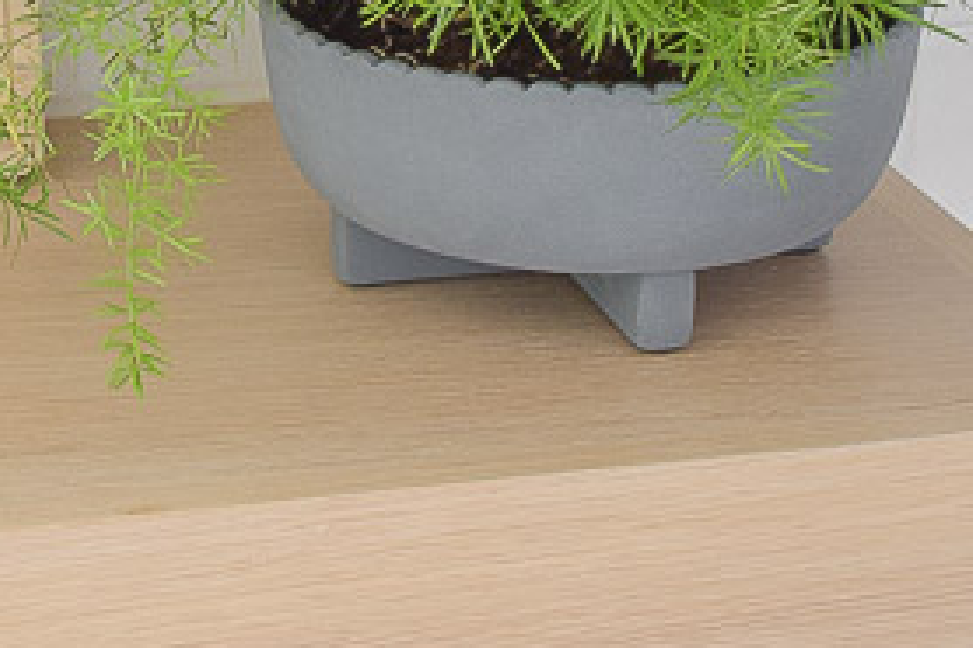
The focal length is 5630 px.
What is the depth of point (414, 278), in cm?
158.9
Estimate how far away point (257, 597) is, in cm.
145.8
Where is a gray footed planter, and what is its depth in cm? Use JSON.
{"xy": [561, 173], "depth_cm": 151.1}
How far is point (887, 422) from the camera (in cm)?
149.7
